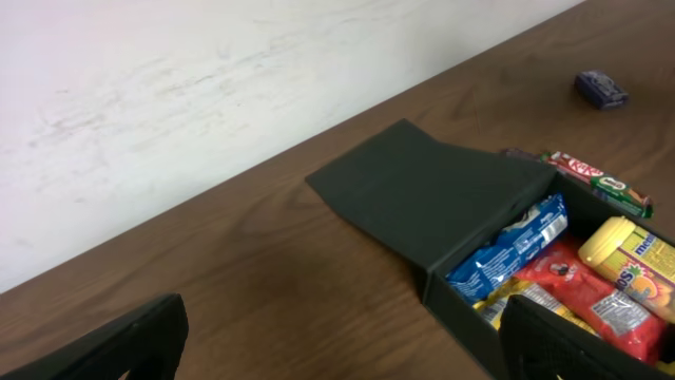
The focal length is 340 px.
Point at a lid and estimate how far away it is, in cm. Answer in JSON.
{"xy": [617, 227], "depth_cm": 32.5}
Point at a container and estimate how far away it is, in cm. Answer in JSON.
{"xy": [631, 258], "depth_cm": 30.6}
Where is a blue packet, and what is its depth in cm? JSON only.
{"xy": [498, 260], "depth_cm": 35.4}
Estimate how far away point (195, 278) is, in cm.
43.1
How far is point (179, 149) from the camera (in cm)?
47.5
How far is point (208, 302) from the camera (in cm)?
40.9
